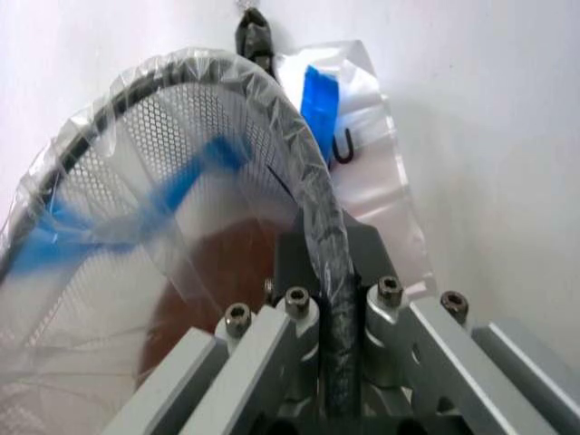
How far away does the surface at <125, 300> sit from the point where this was shot? A rough figure will do.
8 in
Depth reading at the surface at <399, 262>? A rough figure will do.
14 in
Depth order question: does the surface at <33, 131> come after the surface at <476, 131> going away from the camera? True or false?
true
